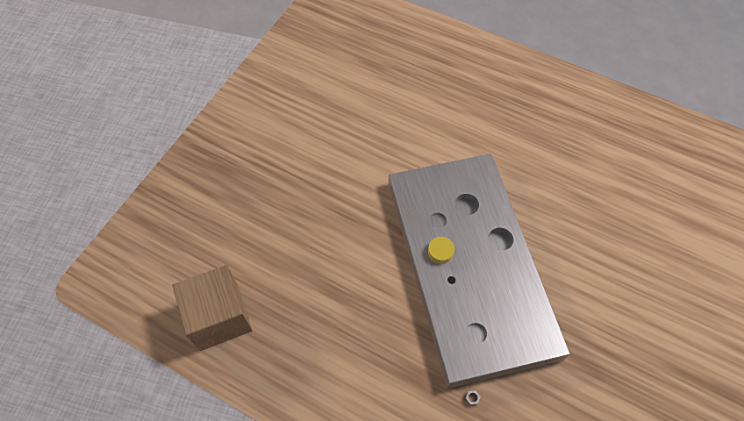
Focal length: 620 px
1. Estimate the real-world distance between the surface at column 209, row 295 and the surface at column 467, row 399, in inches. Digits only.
8
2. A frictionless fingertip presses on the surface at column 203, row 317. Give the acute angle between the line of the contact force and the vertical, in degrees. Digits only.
0
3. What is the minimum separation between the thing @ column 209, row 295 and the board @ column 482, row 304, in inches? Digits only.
5
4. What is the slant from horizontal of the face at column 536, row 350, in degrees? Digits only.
0
